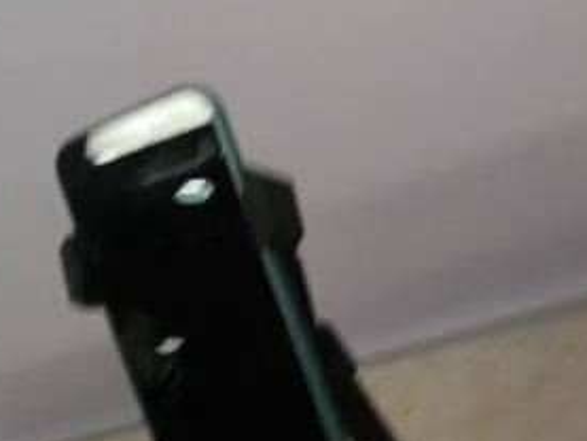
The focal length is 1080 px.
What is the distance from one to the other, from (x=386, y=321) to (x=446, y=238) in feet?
0.253

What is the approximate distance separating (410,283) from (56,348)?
27.9 centimetres

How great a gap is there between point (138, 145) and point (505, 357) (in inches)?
12.06

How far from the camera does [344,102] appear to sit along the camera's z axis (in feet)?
2.007

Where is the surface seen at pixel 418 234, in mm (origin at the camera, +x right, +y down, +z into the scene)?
(75, 8, 646)

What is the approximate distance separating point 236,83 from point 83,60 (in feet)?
0.317

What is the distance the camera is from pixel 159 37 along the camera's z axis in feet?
2.040

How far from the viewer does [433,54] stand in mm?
581

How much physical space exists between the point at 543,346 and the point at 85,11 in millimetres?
326

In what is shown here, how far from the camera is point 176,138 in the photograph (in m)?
0.359

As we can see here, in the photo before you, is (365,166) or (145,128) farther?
(365,166)

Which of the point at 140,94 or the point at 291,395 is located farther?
the point at 140,94

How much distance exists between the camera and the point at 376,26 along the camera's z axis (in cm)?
58.1

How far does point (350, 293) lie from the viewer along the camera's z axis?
68.4cm

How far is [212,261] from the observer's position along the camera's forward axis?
358 millimetres

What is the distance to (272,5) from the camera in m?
0.591

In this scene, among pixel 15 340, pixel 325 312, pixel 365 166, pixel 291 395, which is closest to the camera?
pixel 291 395

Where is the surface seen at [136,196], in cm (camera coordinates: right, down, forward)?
(-5.3, -0.8, 36.7)

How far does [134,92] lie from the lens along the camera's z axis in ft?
2.122

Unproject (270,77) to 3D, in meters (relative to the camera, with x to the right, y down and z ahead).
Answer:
(-0.014, -0.082, 0.616)

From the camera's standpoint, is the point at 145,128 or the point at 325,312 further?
the point at 325,312

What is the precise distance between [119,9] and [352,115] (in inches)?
5.83

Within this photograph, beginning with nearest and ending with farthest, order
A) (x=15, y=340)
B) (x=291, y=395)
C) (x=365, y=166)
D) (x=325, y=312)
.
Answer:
(x=291, y=395)
(x=365, y=166)
(x=325, y=312)
(x=15, y=340)
